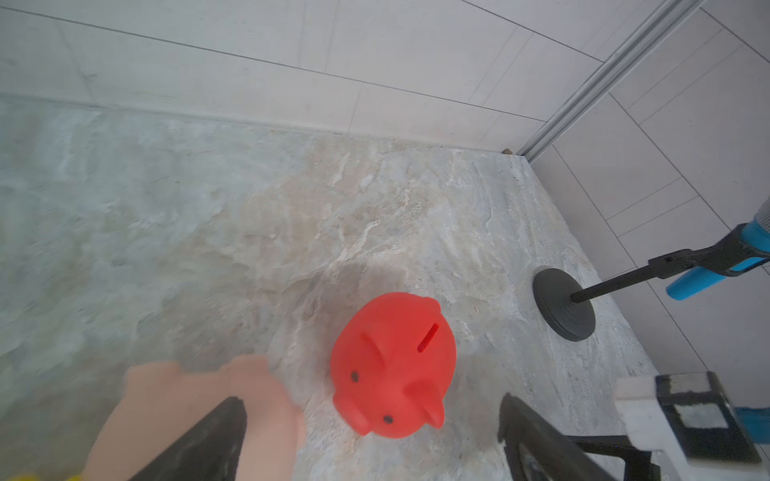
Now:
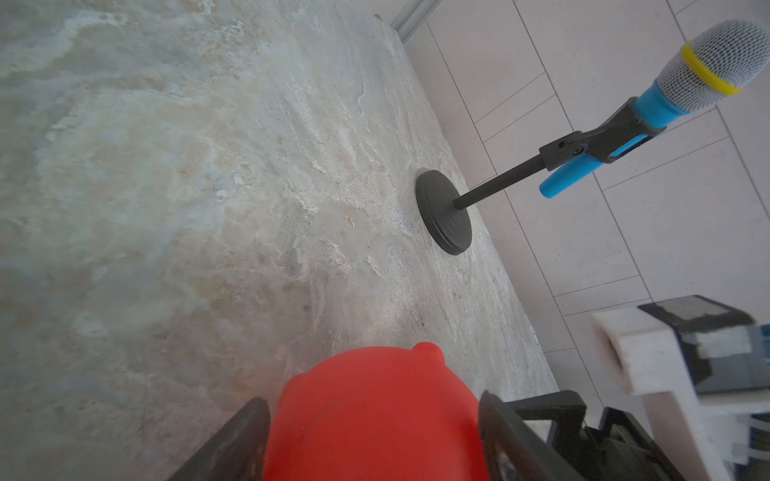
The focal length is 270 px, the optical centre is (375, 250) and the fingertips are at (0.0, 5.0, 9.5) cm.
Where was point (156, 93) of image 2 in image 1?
[388, 251]
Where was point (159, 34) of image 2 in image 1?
[389, 223]
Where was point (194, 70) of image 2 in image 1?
[401, 235]
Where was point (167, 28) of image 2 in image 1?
[392, 219]
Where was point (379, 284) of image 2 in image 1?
[494, 352]
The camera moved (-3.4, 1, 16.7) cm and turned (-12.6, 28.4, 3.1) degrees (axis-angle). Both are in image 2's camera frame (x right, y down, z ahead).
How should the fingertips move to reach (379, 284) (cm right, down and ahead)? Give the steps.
Same point in image 1: (494, 352)
Lens distortion: small
Without the rotation = (494, 352) rotated by (12.6, -28.4, -3.1) degrees = (354, 280)
Disparity in x = 354 − 379 = -25 px
Pixels from centre = 354 − 375 = -21 px
Depth = (focal length × move right − pixels from centre × move ahead) ÷ disparity = (270 × (-3.4) − (-21) × 16.7) ÷ (-25) = (-918 − (-350.7)) ÷ (-25) = -567.3 ÷ (-25) = 22.7 cm
Right of the camera ≈ 0.4 cm
Down from the camera ≈ 2.7 cm
From the fingertips = (right, down, depth) − fingertips = (0.4, 2.7, 22.7) − (0.0, 5.0, 9.5) = (0.4, -2.3, 13.2) cm
Between the fingers? no
